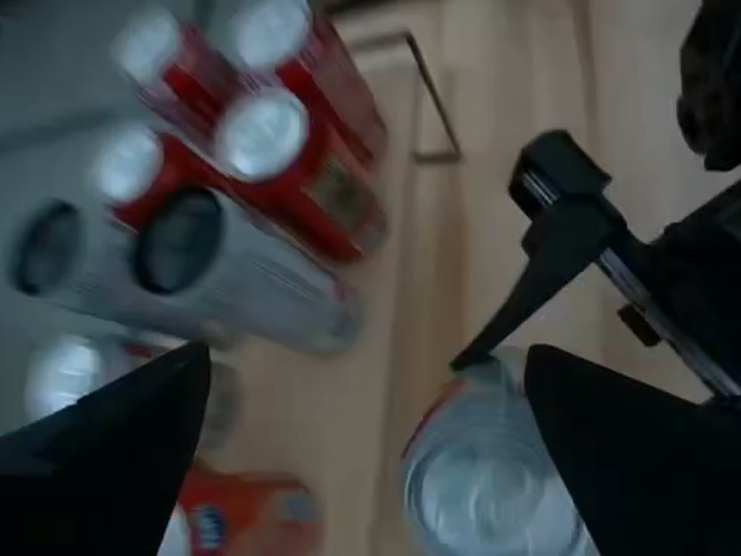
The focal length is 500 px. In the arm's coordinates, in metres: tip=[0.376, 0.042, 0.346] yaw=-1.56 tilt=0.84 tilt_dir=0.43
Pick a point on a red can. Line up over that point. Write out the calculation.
Red can: at (243, 515)
Going straight down, the gripper lands at: (438, 407)
Offset right in the image: about -0.112 m
Offset up in the image: about -0.035 m
Image right, in the arm's axes = (cos(yaw), sin(yaw)) = (cos(-1.56), sin(-1.56)) = (0.011, -1.000)
Image up, in the arm's axes = (-sin(yaw), cos(yaw)) = (1.000, 0.011)
Move = offset right * image right + offset up * image up = -0.112 * (0.011, -1.000) + (-0.035) * (1.000, 0.011) = (-0.036, 0.112) m
New position = tip + move = (0.376, 0.042) + (-0.036, 0.112) = (0.340, 0.154) m
Length of the move = sqrt((-0.036)^2 + 0.112^2) = 0.118 m
Lined up already (within 0.02 m)? 0.118 >= 0.02, so no
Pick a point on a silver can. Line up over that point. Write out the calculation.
Silver can: at (79, 362)
Going straight down, the gripper lands at: (438, 407)
Offset right in the image: about -0.195 m
Offset up in the image: about 0.039 m
Image right, in the arm's axes = (cos(yaw), sin(yaw)) = (cos(-1.56), sin(-1.56)) = (0.011, -1.000)
Image up, in the arm's axes = (-sin(yaw), cos(yaw)) = (1.000, 0.011)
Move = offset right * image right + offset up * image up = -0.195 * (0.011, -1.000) + 0.039 * (1.000, 0.011) = (0.037, 0.195) m
New position = tip + move = (0.376, 0.042) + (0.037, 0.195) = (0.413, 0.237) m
Length of the move = sqrt(0.037^2 + 0.195^2) = 0.198 m
Lined up already (within 0.02 m)? 0.198 >= 0.02, so no
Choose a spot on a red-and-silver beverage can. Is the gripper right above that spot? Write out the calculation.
Red-and-silver beverage can: at (181, 74)
Going straight down, the gripper lands at: (438, 407)
Offset right in the image: about -0.141 m
Offset up in the image: about 0.211 m
Image right, in the arm's axes = (cos(yaw), sin(yaw)) = (cos(-1.56), sin(-1.56)) = (0.011, -1.000)
Image up, in the arm's axes = (-sin(yaw), cos(yaw)) = (1.000, 0.011)
Move = offset right * image right + offset up * image up = -0.141 * (0.011, -1.000) + 0.211 * (1.000, 0.011) = (0.209, 0.143) m
New position = tip + move = (0.376, 0.042) + (0.209, 0.143) = (0.585, 0.185) m
Length of the move = sqrt(0.209^2 + 0.143^2) = 0.253 m
Lined up (within 0.02 m)? 0.253 >= 0.02, so no
